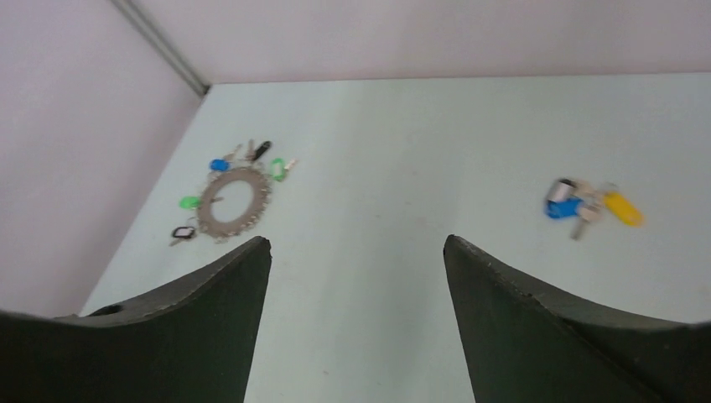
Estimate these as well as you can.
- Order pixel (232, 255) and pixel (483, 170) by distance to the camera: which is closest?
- pixel (232, 255)
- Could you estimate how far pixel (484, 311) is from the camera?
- 10.4 centimeters
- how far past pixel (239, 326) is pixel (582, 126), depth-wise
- 38.9 centimeters
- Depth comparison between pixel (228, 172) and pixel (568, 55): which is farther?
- pixel (228, 172)
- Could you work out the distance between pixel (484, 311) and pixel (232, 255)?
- 8.0 centimeters
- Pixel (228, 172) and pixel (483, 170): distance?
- 45.0 centimeters
